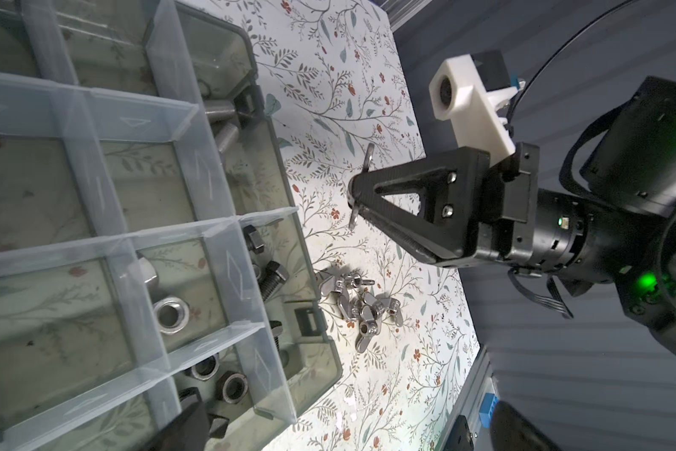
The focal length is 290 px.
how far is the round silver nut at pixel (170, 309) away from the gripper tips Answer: roughly 0.171 m
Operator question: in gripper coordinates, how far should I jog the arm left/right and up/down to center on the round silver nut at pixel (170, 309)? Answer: 0.126 m to the left and 0.038 m down
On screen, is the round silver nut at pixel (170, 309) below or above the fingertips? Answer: above
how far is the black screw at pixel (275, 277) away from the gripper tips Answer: roughly 0.180 m
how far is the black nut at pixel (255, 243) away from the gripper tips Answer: roughly 0.176 m
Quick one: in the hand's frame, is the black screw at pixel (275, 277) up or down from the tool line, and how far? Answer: 0.045 m down
